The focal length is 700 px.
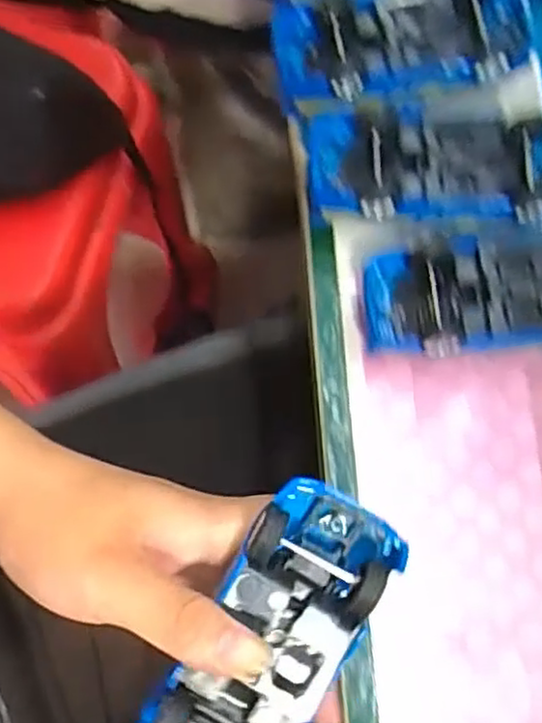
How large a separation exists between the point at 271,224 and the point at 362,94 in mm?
809

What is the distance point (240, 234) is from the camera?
121.5 cm

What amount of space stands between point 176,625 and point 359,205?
8.84 inches

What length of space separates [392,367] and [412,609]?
4.70 inches

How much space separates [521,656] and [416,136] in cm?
25.9

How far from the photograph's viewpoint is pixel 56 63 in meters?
0.572

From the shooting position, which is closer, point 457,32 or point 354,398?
point 354,398

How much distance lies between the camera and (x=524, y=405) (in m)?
0.365

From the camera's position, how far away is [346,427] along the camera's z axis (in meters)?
0.350

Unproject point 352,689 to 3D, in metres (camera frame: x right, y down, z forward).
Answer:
(0.037, 0.151, 0.311)

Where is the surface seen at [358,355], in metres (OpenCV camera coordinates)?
(0.045, -0.002, 0.365)

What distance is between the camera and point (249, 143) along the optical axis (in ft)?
3.736

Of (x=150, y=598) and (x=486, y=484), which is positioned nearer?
(x=150, y=598)

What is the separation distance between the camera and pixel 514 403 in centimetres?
36.4

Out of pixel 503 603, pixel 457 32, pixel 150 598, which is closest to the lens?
pixel 150 598

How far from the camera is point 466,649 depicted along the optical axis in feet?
1.045

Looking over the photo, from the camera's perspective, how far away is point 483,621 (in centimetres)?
32.4

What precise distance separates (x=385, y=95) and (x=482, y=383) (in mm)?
160

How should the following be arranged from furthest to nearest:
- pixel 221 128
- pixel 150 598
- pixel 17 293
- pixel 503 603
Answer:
1. pixel 221 128
2. pixel 17 293
3. pixel 503 603
4. pixel 150 598

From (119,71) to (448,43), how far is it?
374mm

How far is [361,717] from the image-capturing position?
31.0cm

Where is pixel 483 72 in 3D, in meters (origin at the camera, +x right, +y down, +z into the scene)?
(0.111, -0.150, 0.392)

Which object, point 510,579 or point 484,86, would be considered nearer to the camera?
point 510,579
